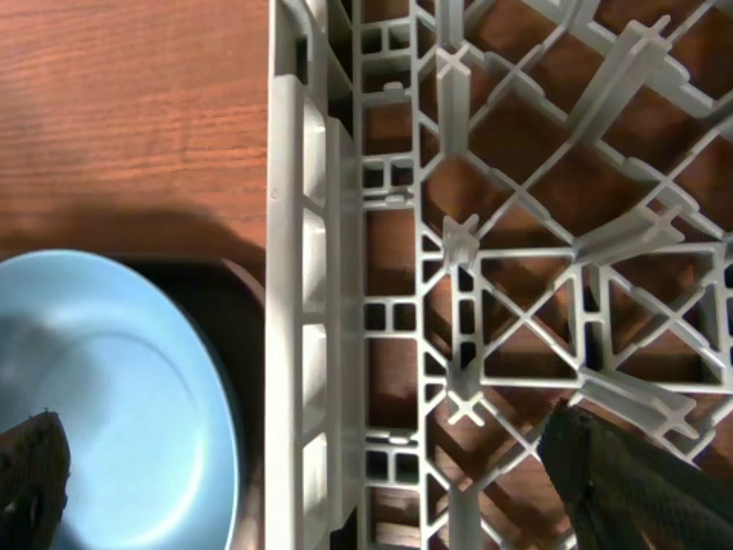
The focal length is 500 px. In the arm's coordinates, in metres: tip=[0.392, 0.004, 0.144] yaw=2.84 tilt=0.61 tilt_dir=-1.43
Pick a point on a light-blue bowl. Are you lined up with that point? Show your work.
Light-blue bowl: pixel (58, 336)
Going straight down, the gripper lands at: (390, 382)
Error right in the picture: about -0.188 m
Error up in the picture: about 0.019 m
Picture right, in the arm's axes = (cos(yaw), sin(yaw)) = (cos(2.84), sin(2.84)) = (-0.955, 0.297)
Picture up, in the arm's axes = (-sin(yaw), cos(yaw)) = (-0.297, -0.955)
Move = error right * picture right + error up * picture up = -0.188 * (-0.955, 0.297) + 0.019 * (-0.297, -0.955) = (0.174, -0.074) m
New position = tip + move = (0.392, 0.004) + (0.174, -0.074) = (0.566, -0.070) m
Distance to move = sqrt(0.174^2 + (-0.074)^2) = 0.189 m
Lined up (within 0.02 m)? 0.189 >= 0.02, so no
